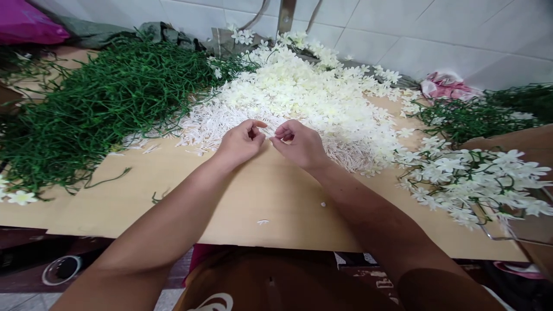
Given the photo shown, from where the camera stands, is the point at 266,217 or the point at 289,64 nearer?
the point at 266,217

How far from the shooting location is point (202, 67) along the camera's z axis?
0.335m

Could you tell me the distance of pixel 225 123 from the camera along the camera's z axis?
0.293 metres

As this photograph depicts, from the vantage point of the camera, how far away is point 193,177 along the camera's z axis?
18.9 cm

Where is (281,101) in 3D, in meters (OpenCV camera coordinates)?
(0.020, -0.168, 0.316)

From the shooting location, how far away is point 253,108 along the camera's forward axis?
12.04 inches

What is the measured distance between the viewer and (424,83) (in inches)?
17.05

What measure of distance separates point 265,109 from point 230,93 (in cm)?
9.2

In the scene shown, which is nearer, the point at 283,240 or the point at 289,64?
the point at 283,240

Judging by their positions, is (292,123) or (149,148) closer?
(292,123)

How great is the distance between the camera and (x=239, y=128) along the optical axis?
213 millimetres

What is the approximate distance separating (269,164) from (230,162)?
0.095 meters

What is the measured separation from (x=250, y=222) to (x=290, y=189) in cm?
10.0

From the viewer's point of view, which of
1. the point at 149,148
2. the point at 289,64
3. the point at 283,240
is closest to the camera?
the point at 283,240

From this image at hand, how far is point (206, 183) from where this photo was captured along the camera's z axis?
0.615ft

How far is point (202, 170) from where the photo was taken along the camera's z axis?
19.2 cm

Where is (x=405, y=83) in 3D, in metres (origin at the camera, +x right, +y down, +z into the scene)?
(0.423, -0.307, 0.433)

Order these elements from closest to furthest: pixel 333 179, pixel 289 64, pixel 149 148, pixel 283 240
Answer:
pixel 333 179 → pixel 283 240 → pixel 149 148 → pixel 289 64

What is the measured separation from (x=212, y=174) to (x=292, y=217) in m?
0.165

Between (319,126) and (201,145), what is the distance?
0.257 metres

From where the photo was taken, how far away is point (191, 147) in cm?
27.4

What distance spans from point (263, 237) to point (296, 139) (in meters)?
0.210

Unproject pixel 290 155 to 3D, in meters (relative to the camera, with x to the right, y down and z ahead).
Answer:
(0.027, -0.001, 0.206)
